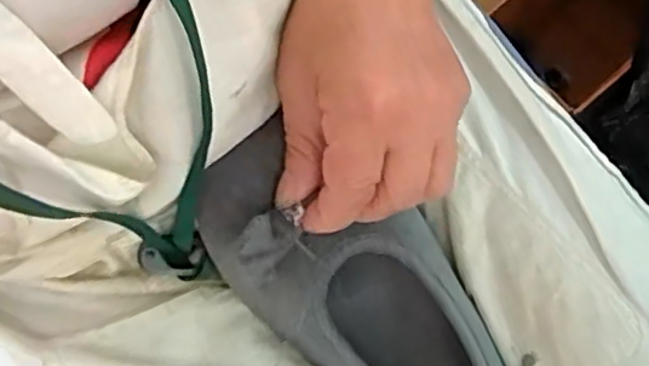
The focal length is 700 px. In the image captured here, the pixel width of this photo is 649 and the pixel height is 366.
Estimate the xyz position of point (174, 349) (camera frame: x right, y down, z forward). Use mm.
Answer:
(-69, 81, 365)

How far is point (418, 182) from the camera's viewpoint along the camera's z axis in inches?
11.91

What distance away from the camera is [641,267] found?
340mm

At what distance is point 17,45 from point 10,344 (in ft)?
0.636

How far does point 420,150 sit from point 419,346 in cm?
13.6

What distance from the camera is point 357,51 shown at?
0.283 metres

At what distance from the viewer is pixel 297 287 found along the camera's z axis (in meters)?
0.348

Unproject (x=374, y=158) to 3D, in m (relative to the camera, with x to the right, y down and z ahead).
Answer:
(0.022, -0.010, 0.290)

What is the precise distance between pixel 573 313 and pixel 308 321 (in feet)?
0.433

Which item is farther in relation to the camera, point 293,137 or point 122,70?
point 293,137

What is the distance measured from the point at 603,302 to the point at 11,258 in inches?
11.02

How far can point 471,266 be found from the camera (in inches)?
14.30

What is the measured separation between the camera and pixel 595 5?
0.843 m

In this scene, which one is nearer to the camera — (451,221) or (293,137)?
(293,137)

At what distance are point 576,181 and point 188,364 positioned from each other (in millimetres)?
216

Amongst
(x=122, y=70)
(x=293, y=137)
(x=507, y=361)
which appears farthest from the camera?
(x=507, y=361)

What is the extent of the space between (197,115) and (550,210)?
0.184 m

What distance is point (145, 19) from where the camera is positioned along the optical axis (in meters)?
0.245

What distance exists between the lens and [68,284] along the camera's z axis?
0.373 m

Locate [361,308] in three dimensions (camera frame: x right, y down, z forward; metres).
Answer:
(0.022, 0.067, 0.379)

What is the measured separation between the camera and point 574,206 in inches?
13.86

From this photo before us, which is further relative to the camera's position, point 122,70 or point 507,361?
point 507,361

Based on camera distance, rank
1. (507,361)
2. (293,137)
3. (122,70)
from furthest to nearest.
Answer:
1. (507,361)
2. (293,137)
3. (122,70)
